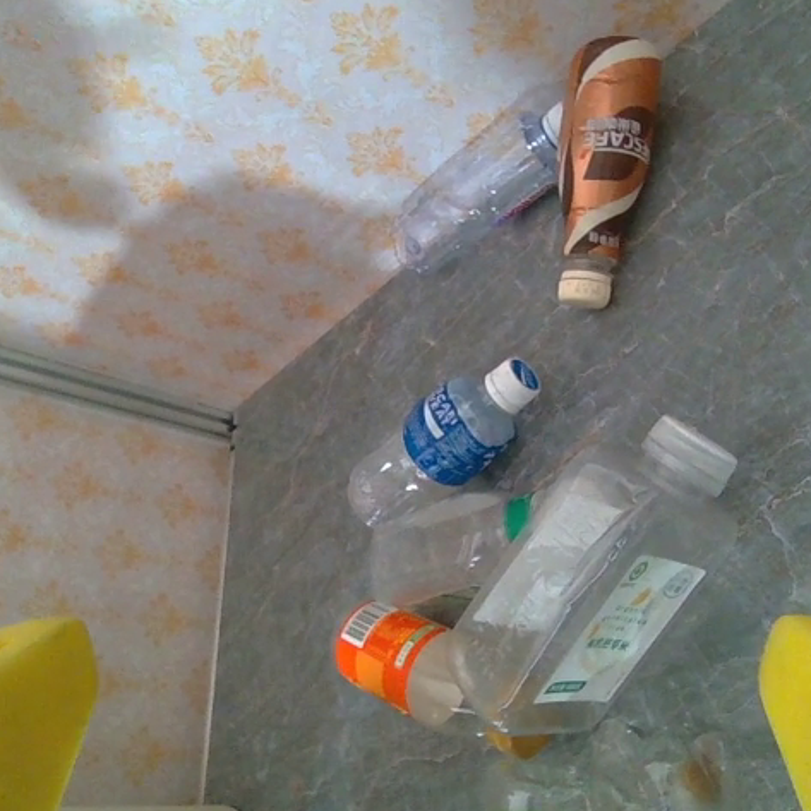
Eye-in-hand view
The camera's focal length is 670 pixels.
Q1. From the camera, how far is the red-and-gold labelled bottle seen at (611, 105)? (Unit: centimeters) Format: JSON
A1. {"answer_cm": 40.5}

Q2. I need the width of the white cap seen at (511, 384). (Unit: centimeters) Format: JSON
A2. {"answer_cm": 3.0}

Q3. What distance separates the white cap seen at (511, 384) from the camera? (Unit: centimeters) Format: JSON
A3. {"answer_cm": 41.9}

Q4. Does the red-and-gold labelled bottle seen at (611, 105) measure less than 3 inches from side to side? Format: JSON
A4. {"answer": true}

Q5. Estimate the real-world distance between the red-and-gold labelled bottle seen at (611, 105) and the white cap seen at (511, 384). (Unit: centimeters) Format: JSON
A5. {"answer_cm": 18.0}

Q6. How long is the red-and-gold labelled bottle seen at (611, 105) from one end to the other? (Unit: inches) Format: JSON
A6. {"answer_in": 6.5}

